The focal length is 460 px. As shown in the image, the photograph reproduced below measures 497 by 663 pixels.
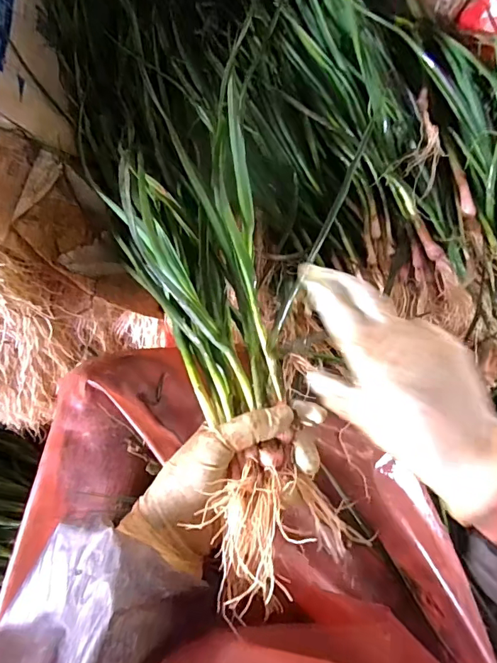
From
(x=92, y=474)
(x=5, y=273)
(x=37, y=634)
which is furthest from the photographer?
(x=5, y=273)

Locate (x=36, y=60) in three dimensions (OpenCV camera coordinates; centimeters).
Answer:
(-22.5, -28.8, 49.2)

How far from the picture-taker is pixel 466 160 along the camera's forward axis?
0.447m

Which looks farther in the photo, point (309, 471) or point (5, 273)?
point (5, 273)

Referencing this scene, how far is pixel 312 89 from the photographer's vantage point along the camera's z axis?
1.565 ft

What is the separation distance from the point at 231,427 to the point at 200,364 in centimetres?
6.7

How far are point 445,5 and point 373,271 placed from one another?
0.975 feet

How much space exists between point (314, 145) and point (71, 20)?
329mm

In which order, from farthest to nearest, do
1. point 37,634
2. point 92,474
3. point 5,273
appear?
point 5,273 > point 92,474 > point 37,634

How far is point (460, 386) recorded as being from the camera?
0.921ft

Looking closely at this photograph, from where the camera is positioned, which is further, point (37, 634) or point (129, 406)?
point (129, 406)

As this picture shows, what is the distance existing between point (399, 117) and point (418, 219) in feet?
0.320

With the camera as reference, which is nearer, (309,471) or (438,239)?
(309,471)

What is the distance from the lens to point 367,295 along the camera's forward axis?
0.299 meters

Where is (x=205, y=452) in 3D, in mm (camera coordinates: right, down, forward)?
(-28, 80, 305)

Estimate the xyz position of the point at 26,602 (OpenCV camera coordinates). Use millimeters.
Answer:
(-150, 183, 313)

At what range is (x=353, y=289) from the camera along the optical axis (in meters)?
0.304

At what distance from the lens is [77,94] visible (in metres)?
0.519

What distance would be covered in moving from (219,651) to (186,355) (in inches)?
7.72

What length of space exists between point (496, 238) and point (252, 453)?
0.316m

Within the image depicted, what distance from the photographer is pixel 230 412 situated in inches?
13.07

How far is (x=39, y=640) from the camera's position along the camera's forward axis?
0.291 metres

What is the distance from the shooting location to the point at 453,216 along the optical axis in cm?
44.9
